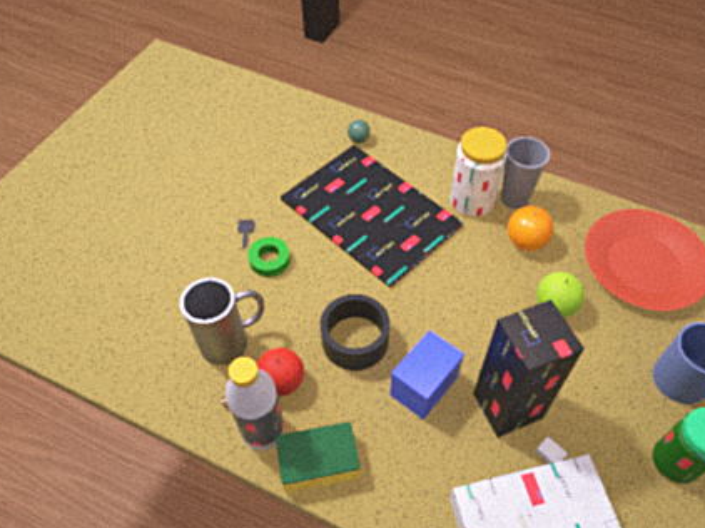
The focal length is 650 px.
1. Using depth, how far is the book at (371, 214) from the block at (426, 375)? Measure in centimeters. Spell it out.
Thirty-two centimetres
2. The jar at (478, 171) and pixel (517, 259): distance? Measure in centimeters. Spell it out.
Fifteen centimetres
3. Tell me if pixel (664, 196) is beyond 100 centimetres from the camera.
Yes
4. Which has the larger depth value, the book at (371, 214) or the block at (426, 375)?
The book
